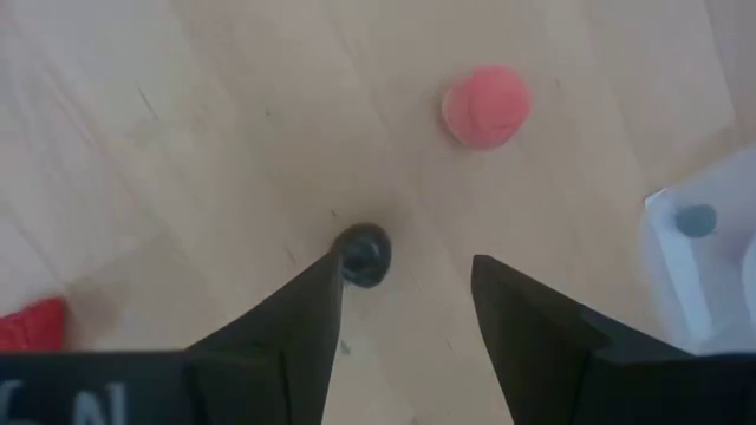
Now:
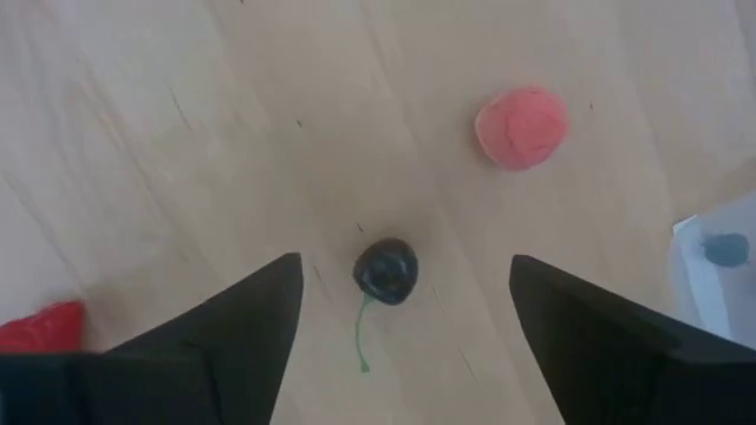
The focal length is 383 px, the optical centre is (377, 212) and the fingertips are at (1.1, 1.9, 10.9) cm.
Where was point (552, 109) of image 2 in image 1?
[513, 86]
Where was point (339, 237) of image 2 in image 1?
[313, 224]
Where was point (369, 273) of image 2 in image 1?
[343, 257]
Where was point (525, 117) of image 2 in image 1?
[486, 96]
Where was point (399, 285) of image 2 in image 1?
[374, 267]
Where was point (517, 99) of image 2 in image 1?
[479, 79]
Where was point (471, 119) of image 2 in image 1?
[438, 102]
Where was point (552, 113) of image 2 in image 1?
[513, 90]
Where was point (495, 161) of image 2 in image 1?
[463, 142]
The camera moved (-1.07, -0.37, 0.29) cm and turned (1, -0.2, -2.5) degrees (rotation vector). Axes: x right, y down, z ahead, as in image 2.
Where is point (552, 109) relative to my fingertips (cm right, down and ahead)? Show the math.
In image 1: (513, 86)
Lens distortion: small
With the camera's turn undone = (513, 86) rotated by (-1, 0.2, 2.5) degrees = (519, 99)
Shift in x = 519 - 552 = -33 px
Pixels from centre = 519 - 377 = 142 px
Depth = (focal length · move right - pixels from centre · move ahead) / shift = (383 · (-1.07) - 142 · 0.29) / (-33) = (-409.81 - 41.18) / (-33) = -450.99 / (-33) = 13.7 cm
Right of the camera = (x - centre x) · depth / focal length = (552 - 377) · 13.7 / 383 = 6.3 cm
Down from the camera = (y - centre y) · depth / focal length = (109 - 212) · 13.7 / 383 = -3.7 cm
From the fingertips = (right, down, depth) - fingertips = (6.3, -3.7, 13.7) - (1.1, 1.9, 10.9) = (5.2, -5.6, 2.8) cm
Would the fingertips close on that exact spot? no
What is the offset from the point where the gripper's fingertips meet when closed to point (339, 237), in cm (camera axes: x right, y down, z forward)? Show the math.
In image 1: (313, 224)
Lens distortion: small
With the camera's turn undone = (313, 224) rotated by (-1, 0.2, 2.5) degrees = (314, 228)
Shift in x = 314 - 339 = -25 px
Pixels from centre = 314 - 377 = -63 px
Depth = (focal length · move right - pixels from centre · move ahead) / shift = (383 · (-1.07) - (-63) · 0.29) / (-25) = (-409.81 - (-18.27)) / (-25) = -391.54 / (-25) = 15.7 cm
Right of the camera = (x - centre x) · depth / focal length = (339 - 377) · 15.7 / 383 = -1.6 cm
Down from the camera = (y - centre y) · depth / focal length = (237 - 212) · 15.7 / 383 = 1.0 cm
From the fingertips = (right, down, depth) - fingertips = (-1.6, 1.0, 15.7) - (1.1, 1.9, 10.9) = (-2.7, -0.9, 4.8) cm
Would the fingertips close on that exact spot? no
